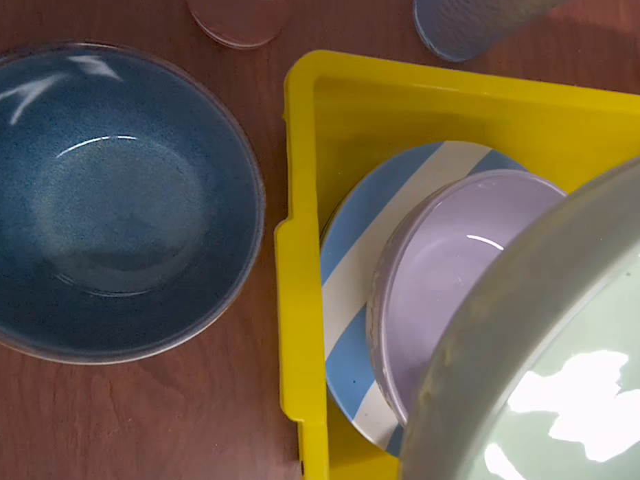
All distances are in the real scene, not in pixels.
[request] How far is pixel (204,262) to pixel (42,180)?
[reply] 9.4 cm or so.
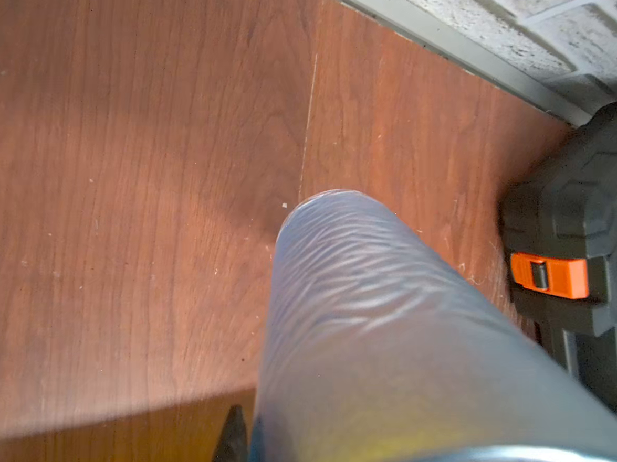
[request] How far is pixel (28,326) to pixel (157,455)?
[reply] 9.9 cm or so.
